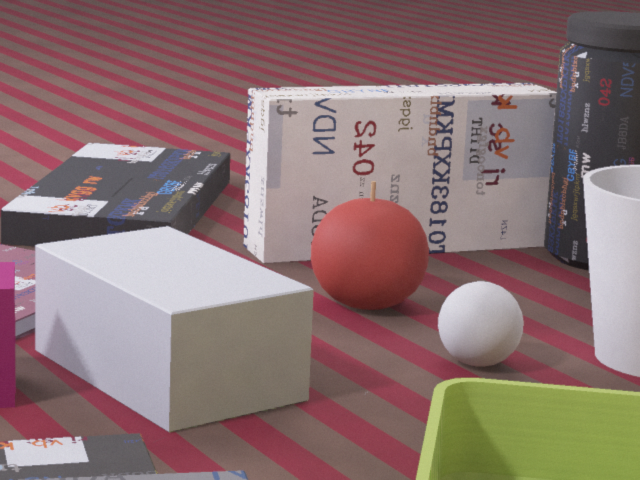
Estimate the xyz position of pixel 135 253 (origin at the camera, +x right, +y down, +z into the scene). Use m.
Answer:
(-0.084, 0.006, 0.724)

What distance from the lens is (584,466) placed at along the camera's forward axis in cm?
61.6

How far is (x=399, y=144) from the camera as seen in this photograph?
0.916 metres

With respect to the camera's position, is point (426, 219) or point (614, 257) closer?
point (614, 257)

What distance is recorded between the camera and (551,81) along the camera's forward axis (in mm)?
1586

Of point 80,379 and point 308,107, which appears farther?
point 308,107

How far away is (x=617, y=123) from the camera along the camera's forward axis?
0.890m

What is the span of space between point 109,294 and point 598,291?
23.3cm

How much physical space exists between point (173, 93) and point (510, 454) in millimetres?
861

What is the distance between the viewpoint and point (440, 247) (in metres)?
0.943

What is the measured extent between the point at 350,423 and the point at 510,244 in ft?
1.018

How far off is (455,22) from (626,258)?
1309 millimetres

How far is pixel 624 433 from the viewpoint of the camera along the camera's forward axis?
61.0 cm

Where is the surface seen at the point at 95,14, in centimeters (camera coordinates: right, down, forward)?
(-27.2, -27.3, 193.2)

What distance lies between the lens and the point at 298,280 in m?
0.877

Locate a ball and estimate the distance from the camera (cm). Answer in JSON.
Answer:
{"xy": [480, 324], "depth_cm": 73.1}

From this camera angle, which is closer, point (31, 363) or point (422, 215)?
point (31, 363)

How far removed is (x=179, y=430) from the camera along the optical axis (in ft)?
2.164
